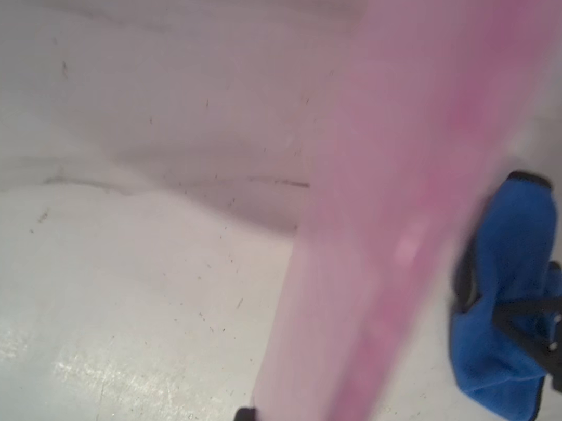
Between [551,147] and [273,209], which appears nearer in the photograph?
[273,209]

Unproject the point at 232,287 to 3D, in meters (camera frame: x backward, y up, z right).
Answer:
(-0.254, -0.054, -0.036)

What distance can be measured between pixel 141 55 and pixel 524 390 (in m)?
0.42

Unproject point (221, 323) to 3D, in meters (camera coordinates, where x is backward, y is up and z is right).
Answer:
(-0.251, -0.079, -0.044)

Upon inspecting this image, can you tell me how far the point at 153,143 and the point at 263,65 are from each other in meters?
0.10

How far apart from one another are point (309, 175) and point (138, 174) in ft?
0.41

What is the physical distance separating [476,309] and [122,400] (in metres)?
0.30

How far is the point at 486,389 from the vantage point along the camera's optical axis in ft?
1.07

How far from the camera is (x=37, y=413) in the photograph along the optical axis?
205 millimetres

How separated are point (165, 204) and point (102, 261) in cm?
5.3

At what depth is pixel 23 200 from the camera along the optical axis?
0.20 m

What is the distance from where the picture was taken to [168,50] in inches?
9.33

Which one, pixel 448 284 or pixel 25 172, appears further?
pixel 448 284

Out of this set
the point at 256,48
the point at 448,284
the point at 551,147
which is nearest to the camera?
the point at 256,48

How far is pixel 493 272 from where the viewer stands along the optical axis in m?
0.32

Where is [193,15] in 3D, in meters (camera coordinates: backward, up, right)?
(-0.244, 0.124, -0.061)

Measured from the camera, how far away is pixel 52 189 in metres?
0.21

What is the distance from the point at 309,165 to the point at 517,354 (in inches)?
9.44

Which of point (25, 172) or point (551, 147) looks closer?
point (25, 172)

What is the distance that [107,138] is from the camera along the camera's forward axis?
0.728 feet

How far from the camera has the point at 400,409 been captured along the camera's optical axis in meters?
0.32

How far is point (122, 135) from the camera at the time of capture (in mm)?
225

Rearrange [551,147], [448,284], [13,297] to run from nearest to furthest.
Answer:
[13,297]
[448,284]
[551,147]
